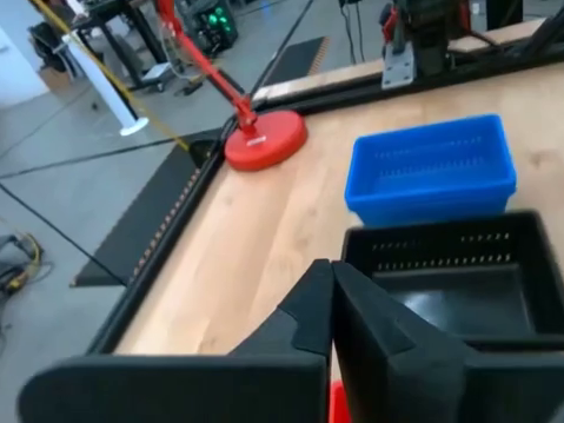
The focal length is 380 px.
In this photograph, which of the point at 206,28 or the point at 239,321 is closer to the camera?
the point at 239,321

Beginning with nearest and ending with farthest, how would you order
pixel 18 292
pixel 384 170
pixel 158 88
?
pixel 384 170, pixel 18 292, pixel 158 88

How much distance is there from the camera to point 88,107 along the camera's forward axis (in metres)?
4.786

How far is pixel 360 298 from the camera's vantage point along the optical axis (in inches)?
3.11

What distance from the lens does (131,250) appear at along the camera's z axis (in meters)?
2.132

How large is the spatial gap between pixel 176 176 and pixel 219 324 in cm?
231.6

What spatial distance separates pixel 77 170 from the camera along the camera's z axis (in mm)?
3379

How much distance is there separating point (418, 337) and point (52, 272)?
2687 mm

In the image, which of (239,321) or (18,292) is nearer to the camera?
(239,321)

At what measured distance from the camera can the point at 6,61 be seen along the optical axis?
5032 millimetres

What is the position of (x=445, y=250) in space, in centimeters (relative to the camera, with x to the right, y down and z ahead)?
(14.4, 3.4, 32.9)

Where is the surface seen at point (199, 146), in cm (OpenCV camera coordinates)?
(-14.9, -11.8, 70.4)

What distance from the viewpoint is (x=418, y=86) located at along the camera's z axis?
1.998 feet

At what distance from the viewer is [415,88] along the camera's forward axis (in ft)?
2.008

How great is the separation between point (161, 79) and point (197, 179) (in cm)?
404.8

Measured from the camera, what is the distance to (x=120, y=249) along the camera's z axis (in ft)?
7.163

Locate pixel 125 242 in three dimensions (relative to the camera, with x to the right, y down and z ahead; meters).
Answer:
(-0.892, 0.175, 2.214)

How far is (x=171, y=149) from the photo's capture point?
9.779ft

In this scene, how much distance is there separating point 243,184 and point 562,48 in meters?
0.508

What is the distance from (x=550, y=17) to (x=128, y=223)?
2288mm

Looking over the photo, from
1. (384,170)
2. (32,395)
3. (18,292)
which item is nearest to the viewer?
(32,395)

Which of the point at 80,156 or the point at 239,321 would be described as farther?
the point at 80,156

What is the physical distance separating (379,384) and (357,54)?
321.2cm
